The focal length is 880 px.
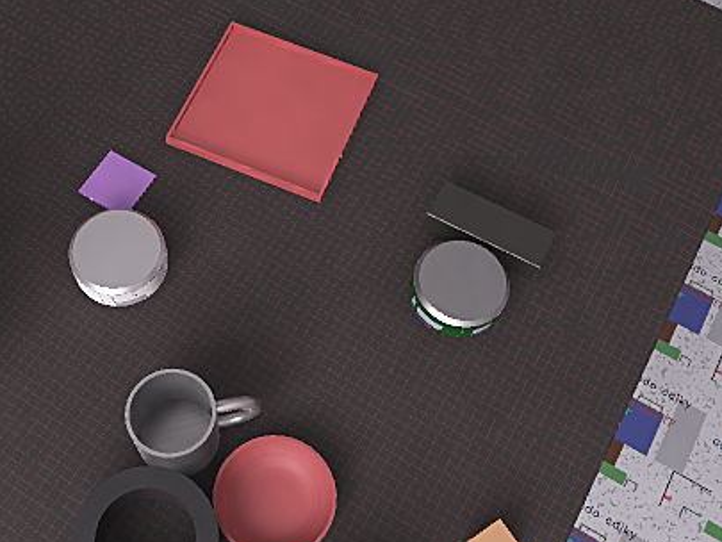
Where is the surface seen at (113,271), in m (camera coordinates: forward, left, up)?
(0.747, 0.215, -0.001)

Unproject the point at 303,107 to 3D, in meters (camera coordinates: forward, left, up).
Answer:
(0.875, 0.057, 0.163)

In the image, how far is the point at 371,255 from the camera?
82.0 cm

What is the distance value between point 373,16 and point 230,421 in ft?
1.528

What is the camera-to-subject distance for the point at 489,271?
2.581ft

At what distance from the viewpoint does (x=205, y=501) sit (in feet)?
2.181

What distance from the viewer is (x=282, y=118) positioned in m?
0.867

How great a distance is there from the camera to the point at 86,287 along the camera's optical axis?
0.746 m

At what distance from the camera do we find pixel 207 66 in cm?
87.5

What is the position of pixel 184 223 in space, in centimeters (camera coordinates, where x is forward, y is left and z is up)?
(81.2, 16.6, 4.5)

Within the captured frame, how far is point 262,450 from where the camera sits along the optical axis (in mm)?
720

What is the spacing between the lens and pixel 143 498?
70.0 cm

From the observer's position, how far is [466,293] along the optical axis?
0.776 metres
